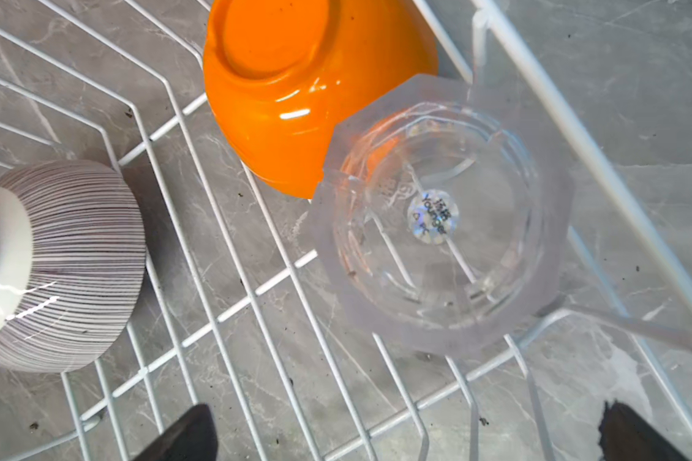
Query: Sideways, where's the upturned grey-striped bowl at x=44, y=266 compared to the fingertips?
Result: left by 17.0 centimetres
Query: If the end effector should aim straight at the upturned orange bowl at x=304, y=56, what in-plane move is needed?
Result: left by 3.8 centimetres / up by 5.9 centimetres
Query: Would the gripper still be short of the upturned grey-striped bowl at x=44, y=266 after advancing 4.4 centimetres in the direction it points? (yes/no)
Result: yes
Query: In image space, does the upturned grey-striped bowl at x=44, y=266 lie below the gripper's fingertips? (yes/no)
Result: no
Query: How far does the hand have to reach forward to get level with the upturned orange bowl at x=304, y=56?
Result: about 10.5 centimetres
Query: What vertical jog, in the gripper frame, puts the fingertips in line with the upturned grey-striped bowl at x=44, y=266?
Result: down by 3.0 centimetres
